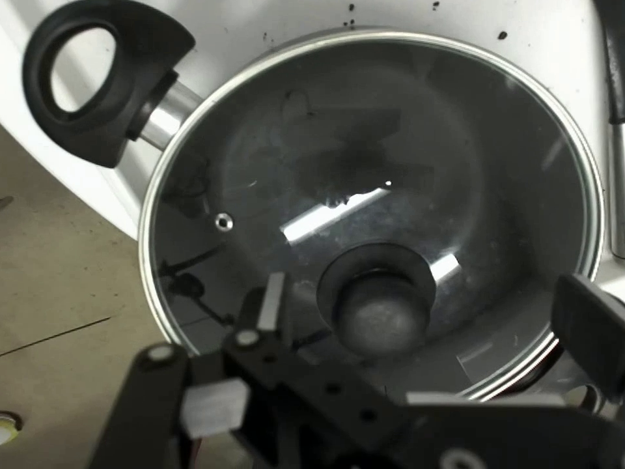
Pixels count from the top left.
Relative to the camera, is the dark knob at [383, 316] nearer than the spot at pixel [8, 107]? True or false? True
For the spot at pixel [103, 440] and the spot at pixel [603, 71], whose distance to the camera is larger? The spot at pixel [603, 71]
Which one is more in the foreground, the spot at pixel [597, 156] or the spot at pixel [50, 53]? The spot at pixel [50, 53]
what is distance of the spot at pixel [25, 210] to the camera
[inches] 45.3 in
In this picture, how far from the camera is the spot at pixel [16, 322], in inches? 51.3 in
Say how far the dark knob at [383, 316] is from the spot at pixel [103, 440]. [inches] 5.7 in
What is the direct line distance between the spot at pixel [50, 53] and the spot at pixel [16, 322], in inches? 51.9 in
